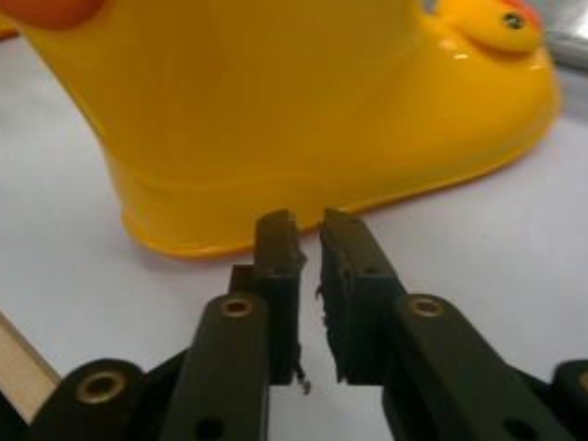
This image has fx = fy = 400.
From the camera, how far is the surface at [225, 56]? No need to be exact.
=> 11 centimetres
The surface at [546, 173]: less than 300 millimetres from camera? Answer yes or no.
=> yes
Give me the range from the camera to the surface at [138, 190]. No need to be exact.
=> 13 centimetres
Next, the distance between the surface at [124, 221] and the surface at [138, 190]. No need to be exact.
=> 3 centimetres
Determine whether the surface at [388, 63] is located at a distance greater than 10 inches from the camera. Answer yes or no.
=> no
